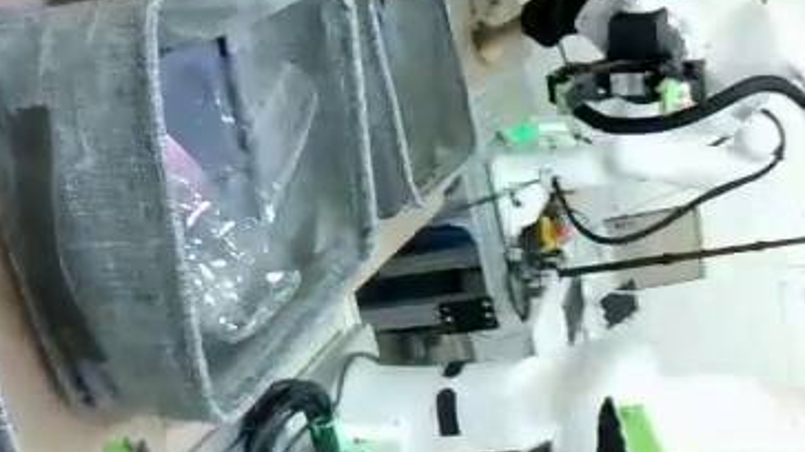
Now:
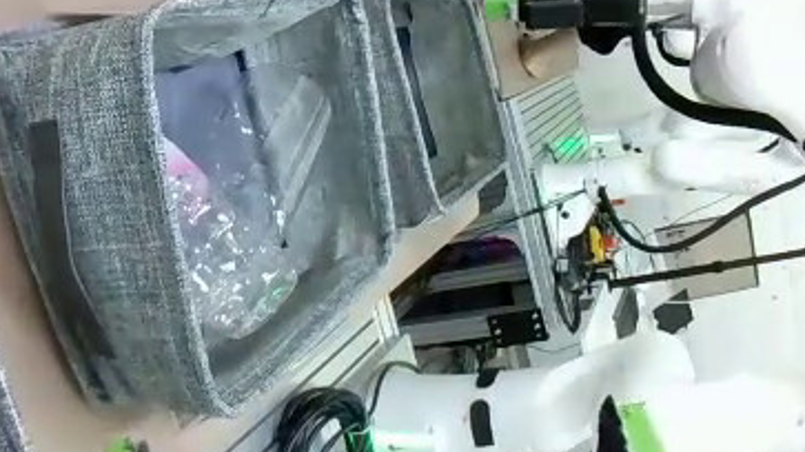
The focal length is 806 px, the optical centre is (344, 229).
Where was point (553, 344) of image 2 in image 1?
[501, 332]
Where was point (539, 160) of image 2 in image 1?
[493, 148]
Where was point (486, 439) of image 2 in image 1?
[452, 431]
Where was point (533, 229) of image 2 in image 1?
[486, 217]
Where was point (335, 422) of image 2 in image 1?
[302, 415]
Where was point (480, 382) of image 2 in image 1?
[446, 373]
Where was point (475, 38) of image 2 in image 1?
[447, 27]
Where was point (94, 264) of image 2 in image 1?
[85, 263]
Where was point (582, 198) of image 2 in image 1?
[535, 187]
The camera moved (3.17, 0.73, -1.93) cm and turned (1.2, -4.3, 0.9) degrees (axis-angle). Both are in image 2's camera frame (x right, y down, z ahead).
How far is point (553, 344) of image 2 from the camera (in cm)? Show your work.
In image 1: (501, 332)
Lens distortion: small
With the camera's turn undone = (501, 332) rotated by (-1.2, 4.3, -0.9) degrees = (567, 348)
Disparity in x = 567 - 553 = 14 px
Pixels from centre = 567 - 344 = 223 px
Depth = (focal length * move right - pixels from centre * move ahead) / disparity = (806 * 3.17 - 223 * (-1.93)) / 14 = (2555.02 - (-430.39)) / 14 = 2985.41 / 14 = 213.2 cm
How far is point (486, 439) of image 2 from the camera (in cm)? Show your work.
In image 1: (452, 431)
Lens distortion: too large to triangulate
Depth by eye: about 91.5 cm
